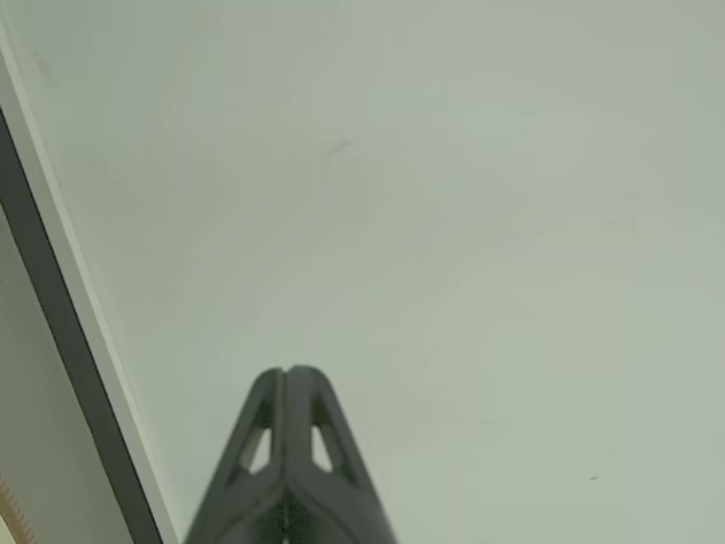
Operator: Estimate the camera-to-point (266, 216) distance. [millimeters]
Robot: 634
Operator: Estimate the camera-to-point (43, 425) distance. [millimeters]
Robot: 706
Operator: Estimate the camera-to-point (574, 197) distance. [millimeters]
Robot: 609
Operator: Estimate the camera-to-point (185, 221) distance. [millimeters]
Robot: 641
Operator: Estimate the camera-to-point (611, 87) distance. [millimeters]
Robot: 559
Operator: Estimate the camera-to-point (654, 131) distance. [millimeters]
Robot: 575
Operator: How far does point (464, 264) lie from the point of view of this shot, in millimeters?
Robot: 650
